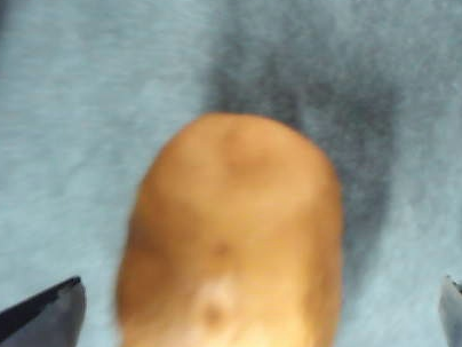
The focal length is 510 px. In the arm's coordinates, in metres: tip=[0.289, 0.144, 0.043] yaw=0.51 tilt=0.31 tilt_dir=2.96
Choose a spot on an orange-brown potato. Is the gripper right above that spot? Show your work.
Orange-brown potato: at (230, 282)
Where the gripper would land: (272, 291)
Offset right in the image ≈ -0.005 m
Offset up in the image ≈ 0.010 m
Image right, in the arm's axes = (cos(yaw), sin(yaw)) = (cos(0.51), sin(0.51)) = (0.873, 0.488)
Image up, in the arm's axes = (-sin(yaw), cos(yaw)) = (-0.488, 0.873)
Move = offset right · image right + offset up · image up = -0.005 · (0.873, 0.488) + 0.010 · (-0.488, 0.873) = (-0.009, 0.006) m
New position = tip + move = (0.289, 0.144) + (-0.009, 0.006) = (0.280, 0.150) m
Distance to move = √((-0.009)² + 0.006²) = 0.011 m
Lined up (within 0.02 m)? 0.011 < 0.02, so yes
